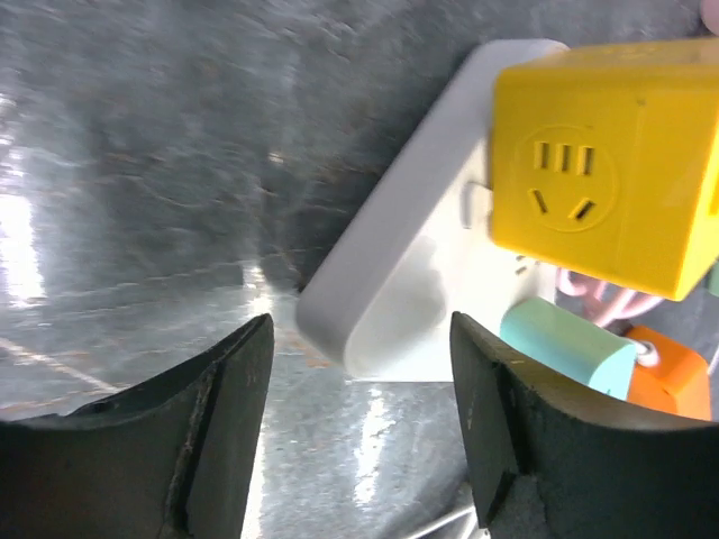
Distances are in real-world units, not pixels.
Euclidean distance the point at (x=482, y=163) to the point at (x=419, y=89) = 46 millimetres
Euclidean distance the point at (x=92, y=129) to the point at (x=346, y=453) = 182 millimetres
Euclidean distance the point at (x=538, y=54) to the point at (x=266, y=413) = 173 millimetres
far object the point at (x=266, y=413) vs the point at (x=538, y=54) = The point at (x=266, y=413)
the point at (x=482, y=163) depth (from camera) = 139 millimetres
